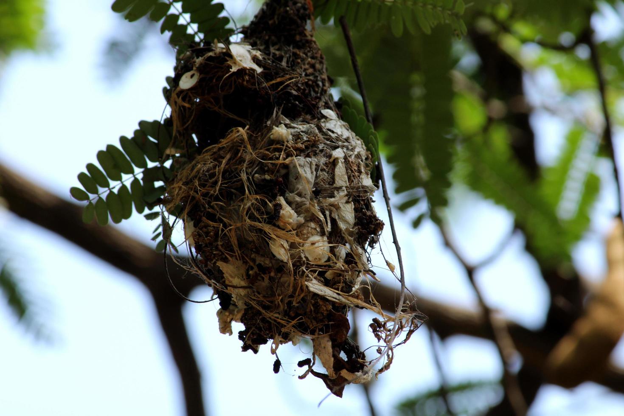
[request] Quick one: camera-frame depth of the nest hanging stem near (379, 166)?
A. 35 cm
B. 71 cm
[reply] A
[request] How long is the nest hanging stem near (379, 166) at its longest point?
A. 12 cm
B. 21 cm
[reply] A
